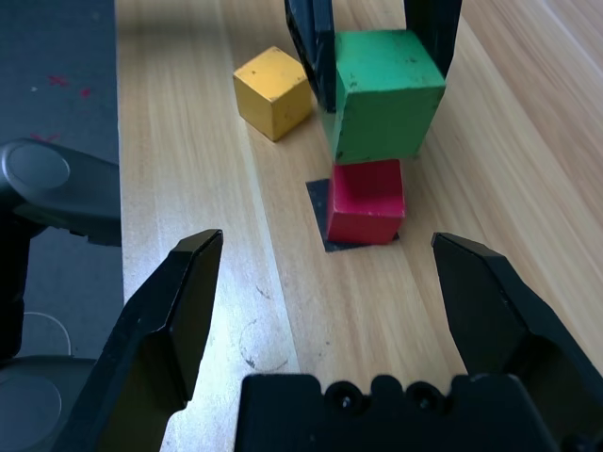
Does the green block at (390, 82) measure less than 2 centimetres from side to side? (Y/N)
N
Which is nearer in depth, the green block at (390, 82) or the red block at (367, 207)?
green block
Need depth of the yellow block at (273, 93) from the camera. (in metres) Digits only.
0.25
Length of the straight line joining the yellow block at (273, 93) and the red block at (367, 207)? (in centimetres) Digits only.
10
